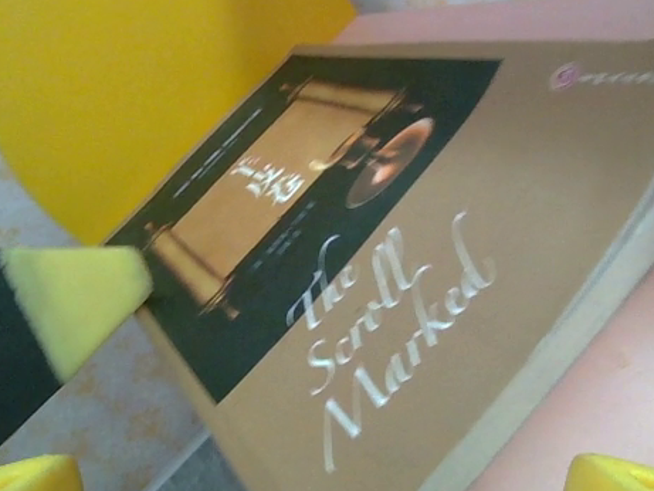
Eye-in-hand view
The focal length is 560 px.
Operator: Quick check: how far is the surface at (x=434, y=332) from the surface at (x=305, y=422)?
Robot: Approx. 3.8 cm.
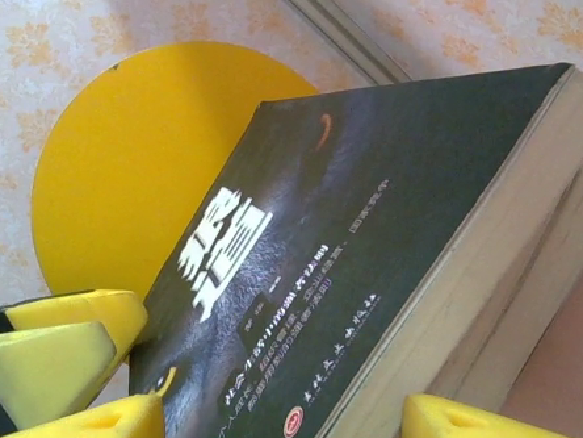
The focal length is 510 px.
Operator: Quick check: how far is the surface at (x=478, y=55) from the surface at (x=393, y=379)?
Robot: Approx. 53.1 cm.
